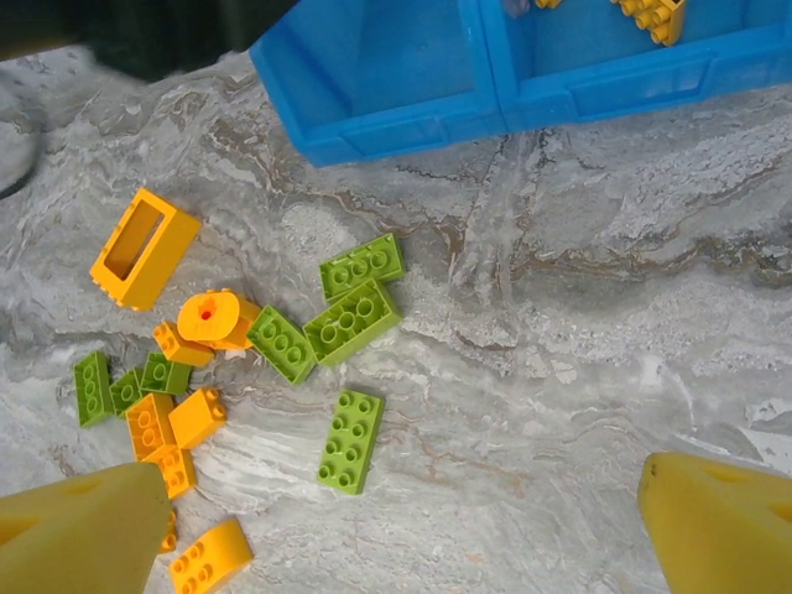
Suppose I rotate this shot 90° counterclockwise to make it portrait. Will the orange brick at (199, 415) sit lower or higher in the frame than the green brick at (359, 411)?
Lower
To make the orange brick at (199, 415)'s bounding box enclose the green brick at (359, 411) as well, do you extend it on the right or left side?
Right
